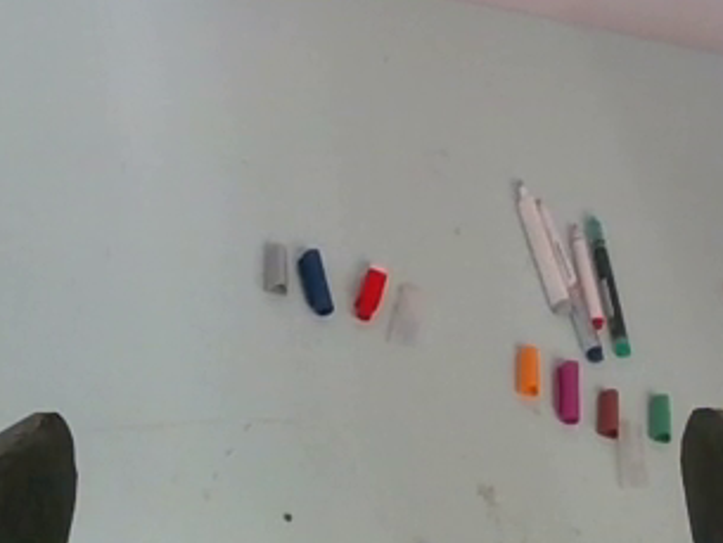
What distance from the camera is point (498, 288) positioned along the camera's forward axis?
0.658m

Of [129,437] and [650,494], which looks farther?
[650,494]

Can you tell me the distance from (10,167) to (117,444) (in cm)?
18.1

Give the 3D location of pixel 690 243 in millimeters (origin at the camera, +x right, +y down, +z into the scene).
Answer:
(246, -21, 750)

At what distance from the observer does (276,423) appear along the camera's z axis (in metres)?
0.543

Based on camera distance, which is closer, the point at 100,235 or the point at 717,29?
the point at 100,235

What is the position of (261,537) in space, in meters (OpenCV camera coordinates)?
(-0.049, 0.132, 0.502)

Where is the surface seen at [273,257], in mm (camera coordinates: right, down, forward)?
(-51, -8, 608)

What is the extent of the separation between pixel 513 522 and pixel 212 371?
185 millimetres

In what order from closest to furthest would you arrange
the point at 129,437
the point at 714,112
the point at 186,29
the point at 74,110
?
1. the point at 129,437
2. the point at 74,110
3. the point at 186,29
4. the point at 714,112

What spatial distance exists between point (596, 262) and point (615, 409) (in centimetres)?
12.1

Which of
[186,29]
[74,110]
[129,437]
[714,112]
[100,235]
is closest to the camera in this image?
[129,437]

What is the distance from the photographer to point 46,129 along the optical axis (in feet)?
1.998

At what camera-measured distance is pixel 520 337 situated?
638mm

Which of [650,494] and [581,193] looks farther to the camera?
[581,193]

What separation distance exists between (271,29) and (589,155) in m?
0.254

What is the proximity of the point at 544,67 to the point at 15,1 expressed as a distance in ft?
1.312

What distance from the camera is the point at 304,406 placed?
21.85 inches

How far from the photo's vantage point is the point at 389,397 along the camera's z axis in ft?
1.895

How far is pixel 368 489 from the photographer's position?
1.765 feet

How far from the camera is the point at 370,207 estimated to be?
2.170 ft

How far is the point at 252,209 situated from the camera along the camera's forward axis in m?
0.627

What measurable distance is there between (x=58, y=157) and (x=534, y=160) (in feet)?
1.102
